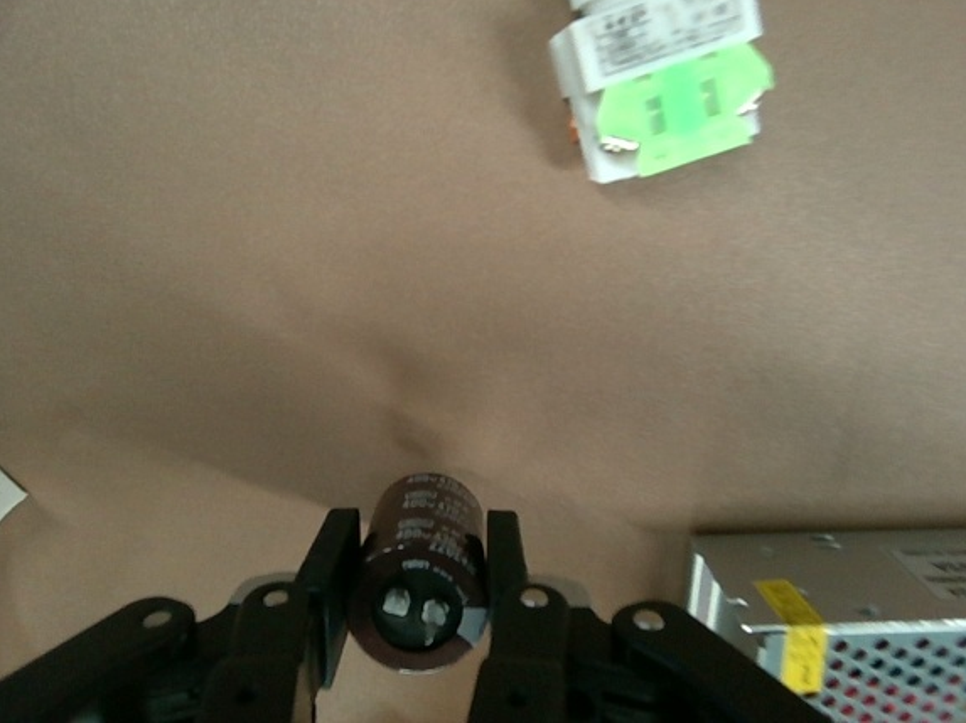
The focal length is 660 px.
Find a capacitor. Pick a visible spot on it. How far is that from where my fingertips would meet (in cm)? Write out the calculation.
Where the fingertips would meet: at (421, 572), depth ≈ 16.4 cm
Capacitor: at (425, 562), depth ≈ 13.6 cm
Forward = object depth − fingertip depth = 13.6 − 16.4 = -2.8 cm
Right of the fingertips ≈ 0.3 cm
Down from the fingertips ≈ -1.3 cm
Distance = √(forward² + right² + down²) = √((-2.8)² + 0.3² + (-1.3)²) = 3.1 cm
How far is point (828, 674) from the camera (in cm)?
17.0
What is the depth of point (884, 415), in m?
0.189
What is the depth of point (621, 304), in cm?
17.5
